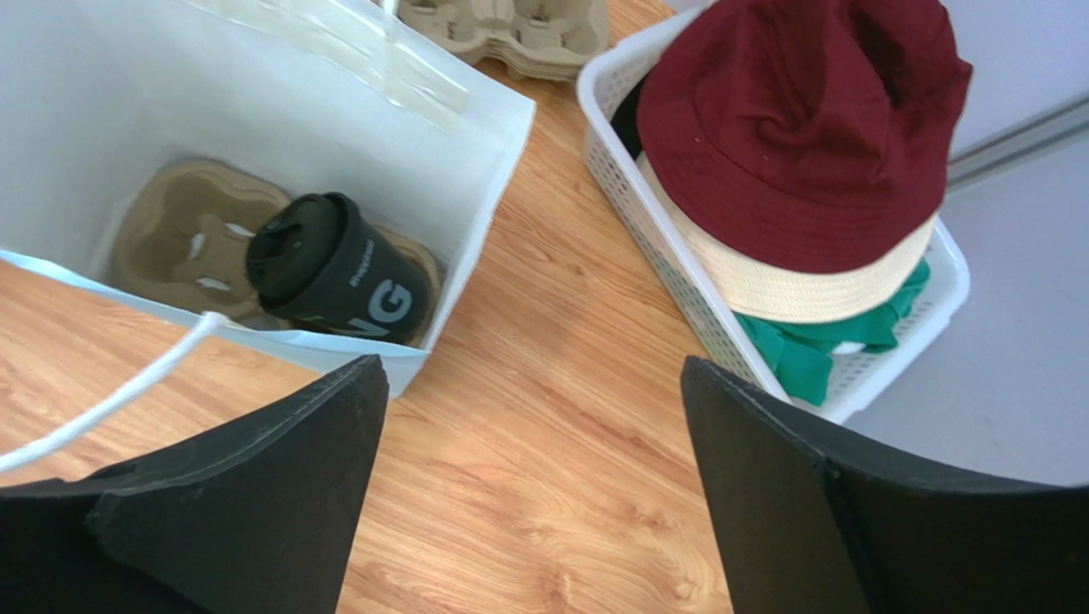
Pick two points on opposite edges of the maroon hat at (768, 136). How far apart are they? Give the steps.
True size ≈ 21.3 cm
Endpoints: (641, 136), (951, 136)
Size in the image = 951 - 641 = 310 px
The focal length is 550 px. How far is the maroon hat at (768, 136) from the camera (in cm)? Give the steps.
Distance from the camera = focal length × true size / size in the image = 550 × 21.3 / 310 = 37.8 cm
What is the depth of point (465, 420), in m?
0.45
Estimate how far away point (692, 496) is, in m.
0.49
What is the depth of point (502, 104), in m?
0.23
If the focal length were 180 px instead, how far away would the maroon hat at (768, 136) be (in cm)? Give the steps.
Distance from the camera = focal length × true size / size in the image = 180 × 21.3 / 310 = 12.4 cm
